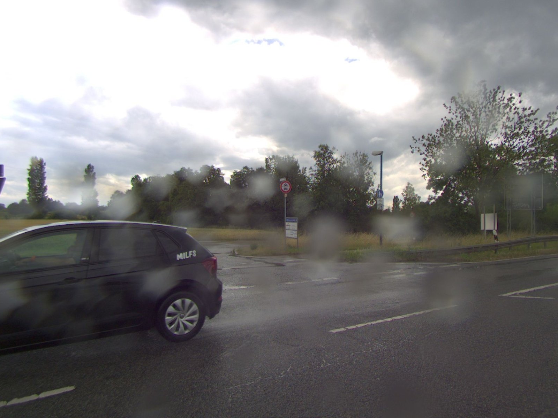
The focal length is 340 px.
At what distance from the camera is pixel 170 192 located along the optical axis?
7516 cm

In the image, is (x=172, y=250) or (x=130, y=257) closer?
(x=130, y=257)

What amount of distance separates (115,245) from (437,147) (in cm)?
3221

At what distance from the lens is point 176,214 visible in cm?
7213

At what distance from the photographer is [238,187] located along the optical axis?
60733mm

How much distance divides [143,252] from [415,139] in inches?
1171

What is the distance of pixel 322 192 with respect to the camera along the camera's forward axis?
39.9m

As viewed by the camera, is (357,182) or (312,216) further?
(357,182)

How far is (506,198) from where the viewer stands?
94.4 ft

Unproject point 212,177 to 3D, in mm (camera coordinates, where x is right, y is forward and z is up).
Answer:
(-12286, 63623, 5664)

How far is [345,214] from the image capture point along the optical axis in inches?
1614

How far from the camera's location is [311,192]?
39.4m

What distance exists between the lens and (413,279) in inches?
311

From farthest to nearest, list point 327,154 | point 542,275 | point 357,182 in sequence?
point 357,182 → point 327,154 → point 542,275

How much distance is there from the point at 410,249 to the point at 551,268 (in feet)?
14.8

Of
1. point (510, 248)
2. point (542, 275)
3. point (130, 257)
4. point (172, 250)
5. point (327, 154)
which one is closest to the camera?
point (130, 257)

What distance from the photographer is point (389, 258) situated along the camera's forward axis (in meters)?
13.3

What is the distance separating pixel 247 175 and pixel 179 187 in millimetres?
21178

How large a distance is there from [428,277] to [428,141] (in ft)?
77.5

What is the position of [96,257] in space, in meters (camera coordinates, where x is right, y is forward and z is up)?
(-1.99, 3.70, -0.51)

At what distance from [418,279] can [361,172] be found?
36416 mm

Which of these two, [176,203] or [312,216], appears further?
[176,203]

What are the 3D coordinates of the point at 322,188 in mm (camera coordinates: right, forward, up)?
(5013, 39866, 2323)
